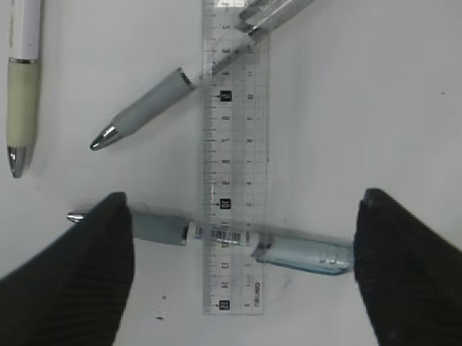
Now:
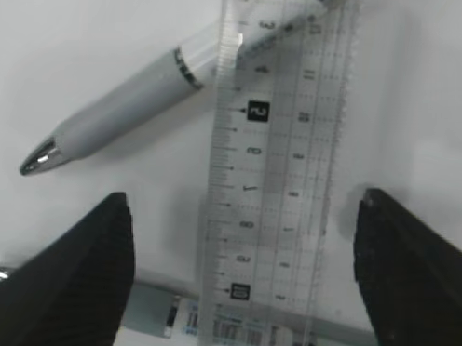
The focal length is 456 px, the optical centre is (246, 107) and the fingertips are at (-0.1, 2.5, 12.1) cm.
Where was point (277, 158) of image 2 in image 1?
[238, 120]
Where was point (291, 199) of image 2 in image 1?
[248, 143]
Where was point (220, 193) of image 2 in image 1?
[209, 145]
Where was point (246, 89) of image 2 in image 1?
[218, 84]
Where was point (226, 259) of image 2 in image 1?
[216, 184]
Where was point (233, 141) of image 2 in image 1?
[214, 114]
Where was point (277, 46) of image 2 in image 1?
[232, 61]
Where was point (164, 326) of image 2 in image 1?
[181, 238]
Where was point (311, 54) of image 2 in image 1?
[250, 63]
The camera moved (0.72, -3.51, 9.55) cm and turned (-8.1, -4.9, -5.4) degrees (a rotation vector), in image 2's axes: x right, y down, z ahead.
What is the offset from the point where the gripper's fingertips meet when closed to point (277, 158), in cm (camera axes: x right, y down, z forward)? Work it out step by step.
Match in image 1: (238, 120)
Lens distortion: small
Without the rotation = (238, 120) rotated by (8.1, 4.9, 5.4) degrees = (279, 56)
Parallax in y = 56 - 158 = -102 px
Pixels from centre = 56 - 107 = -51 px
Depth = (focal length × move down - pixels from centre × move ahead) / parallax = (456 × (-3.51) - (-51) × 9.55) / (-102) = (-1600.56 - (-487.05)) / (-102) = -1113.51 / (-102) = 10.9 cm
Right of the camera = (x - centre x) × depth / focal length = (277 - 246) × 10.9 / 456 = 0.7 cm
Down from the camera = (y - centre y) × depth / focal length = (158 - 107) × 10.9 / 456 = 1.2 cm
From the fingertips = (right, down, depth) - fingertips = (0.7, 1.2, 10.9) - (-0.1, 2.5, 12.1) = (0.8, -1.3, -1.2) cm
Between the fingers? maybe
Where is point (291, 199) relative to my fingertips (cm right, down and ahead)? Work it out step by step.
Match in image 1: (248, 143)
Lens distortion: small
Without the rotation = (248, 143) rotated by (8.1, 4.9, 5.4) degrees = (287, 80)
Parallax in y = 80 - 199 = -119 px
Pixels from centre = 80 - 107 = -27 px
Depth = (focal length × move down - pixels from centre × move ahead) / parallax = (456 × (-3.51) - (-27) × 9.55) / (-119) = (-1600.56 - (-257.85)) / (-119) = -1342.71 / (-119) = 11.3 cm
Right of the camera = (x - centre x) × depth / focal length = (291 - 246) × 11.3 / 456 = 1.1 cm
Down from the camera = (y - centre y) × depth / focal length = (199 - 107) × 11.3 / 456 = 2.3 cm
From the fingertips = (right, down, depth) - fingertips = (1.1, 2.3, 11.3) - (-0.1, 2.5, 12.1) = (1.2, -0.2, -0.8) cm
Between the fingers? yes
